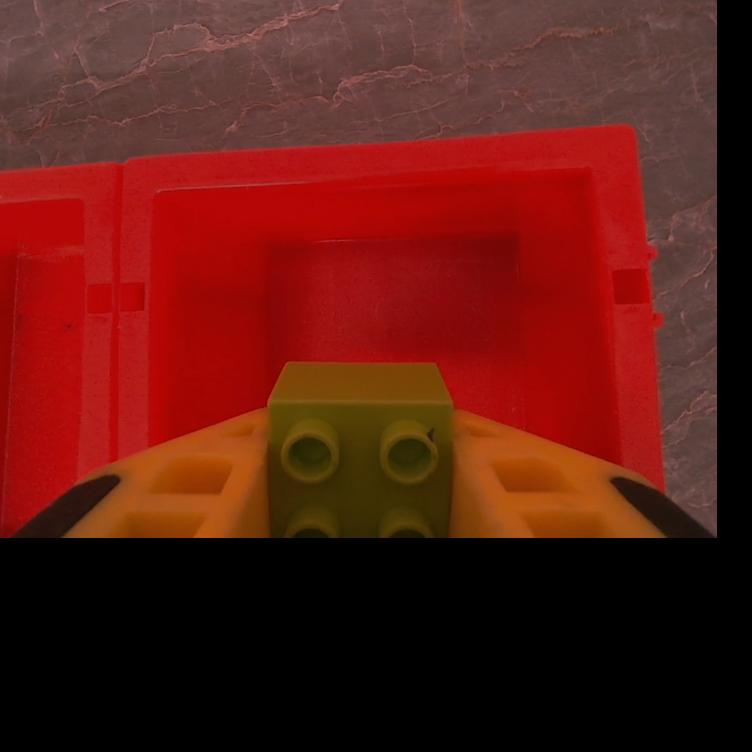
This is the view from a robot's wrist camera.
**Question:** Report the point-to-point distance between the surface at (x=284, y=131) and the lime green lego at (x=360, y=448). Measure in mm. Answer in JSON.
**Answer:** {"estimate_mm": 148}

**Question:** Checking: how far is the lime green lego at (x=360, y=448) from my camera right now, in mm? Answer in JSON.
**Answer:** {"estimate_mm": 74}

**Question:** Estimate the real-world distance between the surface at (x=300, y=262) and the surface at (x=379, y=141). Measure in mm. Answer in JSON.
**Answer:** {"estimate_mm": 60}

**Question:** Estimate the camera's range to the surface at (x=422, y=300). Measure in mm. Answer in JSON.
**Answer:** {"estimate_mm": 170}

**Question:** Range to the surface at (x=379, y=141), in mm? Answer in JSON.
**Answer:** {"estimate_mm": 181}

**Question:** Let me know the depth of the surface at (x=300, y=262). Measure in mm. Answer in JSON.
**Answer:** {"estimate_mm": 178}

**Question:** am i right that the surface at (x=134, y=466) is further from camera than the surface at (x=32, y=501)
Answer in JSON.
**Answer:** {"estimate": false}

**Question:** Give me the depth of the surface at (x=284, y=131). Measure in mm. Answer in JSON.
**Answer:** {"estimate_mm": 188}

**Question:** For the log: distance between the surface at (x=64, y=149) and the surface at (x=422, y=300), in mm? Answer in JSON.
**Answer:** {"estimate_mm": 180}

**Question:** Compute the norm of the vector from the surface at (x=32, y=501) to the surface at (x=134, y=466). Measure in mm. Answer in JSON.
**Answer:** {"estimate_mm": 175}

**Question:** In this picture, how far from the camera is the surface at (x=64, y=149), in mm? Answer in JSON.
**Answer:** {"estimate_mm": 203}

